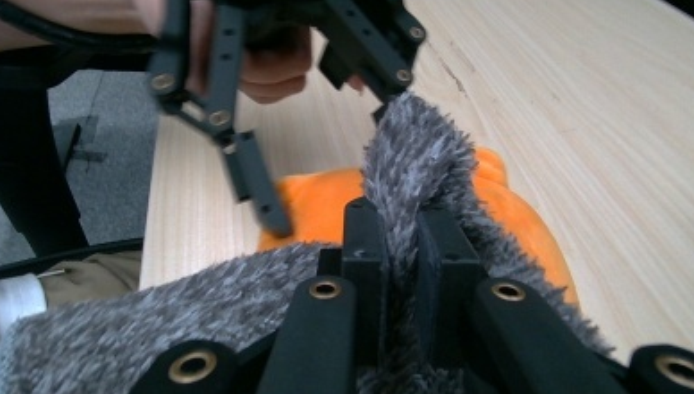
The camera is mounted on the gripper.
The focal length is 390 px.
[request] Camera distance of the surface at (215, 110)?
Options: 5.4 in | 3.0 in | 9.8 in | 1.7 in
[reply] 5.4 in
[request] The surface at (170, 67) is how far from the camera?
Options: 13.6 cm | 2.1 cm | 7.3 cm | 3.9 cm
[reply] 13.6 cm
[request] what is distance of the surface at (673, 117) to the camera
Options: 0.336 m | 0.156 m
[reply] 0.336 m
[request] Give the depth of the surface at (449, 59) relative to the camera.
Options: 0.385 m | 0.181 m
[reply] 0.385 m
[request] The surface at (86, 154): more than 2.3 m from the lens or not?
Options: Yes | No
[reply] No
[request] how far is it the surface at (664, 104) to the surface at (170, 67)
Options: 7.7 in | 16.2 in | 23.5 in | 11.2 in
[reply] 16.2 in
